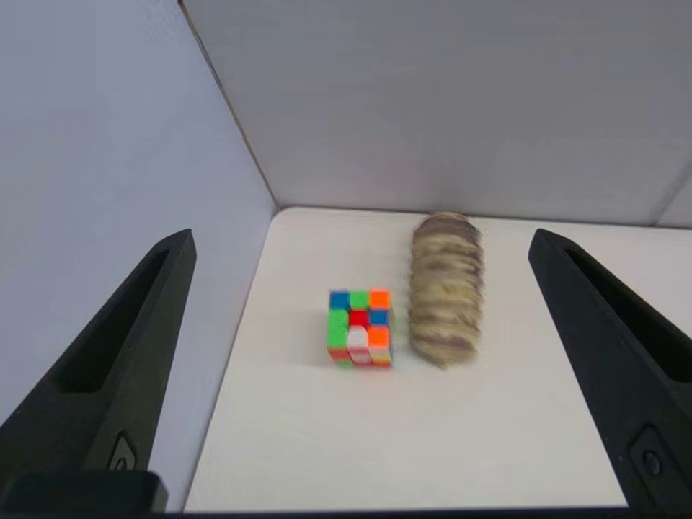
Depth comparison between the surface at (530, 89) and the surface at (483, 168): which is farther?
A. the surface at (530, 89)
B. the surface at (483, 168)
B. the surface at (483, 168)
Which of the two, the striped plush roll near (445, 288) or the surface at (50, 256), is further from the camera?
A. the surface at (50, 256)
B. the striped plush roll near (445, 288)
B. the striped plush roll near (445, 288)
Check which of the surface at (459, 182) and the surface at (29, 212) is farther from the camera.
A. the surface at (459, 182)
B. the surface at (29, 212)
A. the surface at (459, 182)
dist the striped plush roll near (445, 288) to the surface at (79, 355)?
A. 38.1 cm
B. 82.5 cm
C. 17.6 cm
A. 38.1 cm
